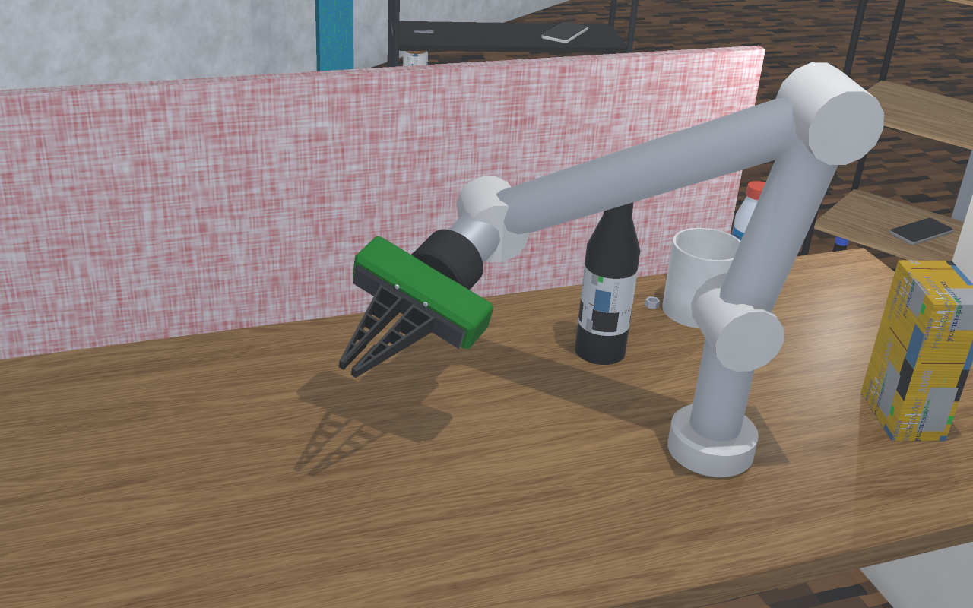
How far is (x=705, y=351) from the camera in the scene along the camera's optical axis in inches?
42.57

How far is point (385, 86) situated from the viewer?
1.579m

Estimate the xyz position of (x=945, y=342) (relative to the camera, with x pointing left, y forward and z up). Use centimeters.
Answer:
(-46.6, 112.0, -3.9)

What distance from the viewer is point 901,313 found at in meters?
1.164

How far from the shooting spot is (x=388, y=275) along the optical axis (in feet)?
3.552

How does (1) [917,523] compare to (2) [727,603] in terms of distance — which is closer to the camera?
(1) [917,523]

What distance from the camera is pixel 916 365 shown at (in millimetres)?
1133

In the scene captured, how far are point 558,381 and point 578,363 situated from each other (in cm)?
4.6

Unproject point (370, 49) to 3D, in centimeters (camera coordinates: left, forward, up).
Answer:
(43.3, 411.1, 94.9)

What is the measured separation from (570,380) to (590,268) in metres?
0.129

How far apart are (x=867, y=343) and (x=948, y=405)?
0.652ft

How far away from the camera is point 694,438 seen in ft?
3.645

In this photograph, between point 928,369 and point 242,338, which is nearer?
point 928,369

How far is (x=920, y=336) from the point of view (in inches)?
44.14

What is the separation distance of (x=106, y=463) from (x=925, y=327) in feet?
2.711

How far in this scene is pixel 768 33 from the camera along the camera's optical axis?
483.0 cm

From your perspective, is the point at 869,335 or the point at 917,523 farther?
the point at 869,335
